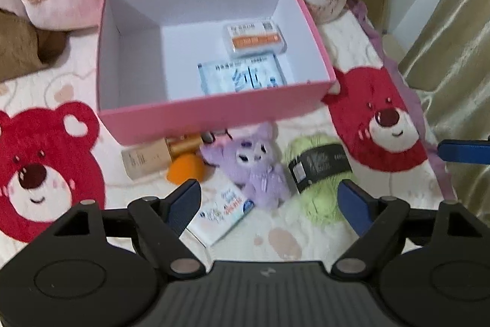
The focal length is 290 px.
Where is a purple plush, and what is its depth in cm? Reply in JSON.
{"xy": [254, 167], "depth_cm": 32.5}
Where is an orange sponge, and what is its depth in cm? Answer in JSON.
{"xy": [186, 170], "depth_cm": 31.7}
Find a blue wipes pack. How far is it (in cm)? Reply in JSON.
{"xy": [241, 78], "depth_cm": 39.2}
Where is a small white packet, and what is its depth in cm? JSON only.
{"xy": [224, 216], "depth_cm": 31.1}
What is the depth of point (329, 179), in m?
0.311
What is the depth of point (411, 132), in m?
0.437
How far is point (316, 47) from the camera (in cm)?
35.3
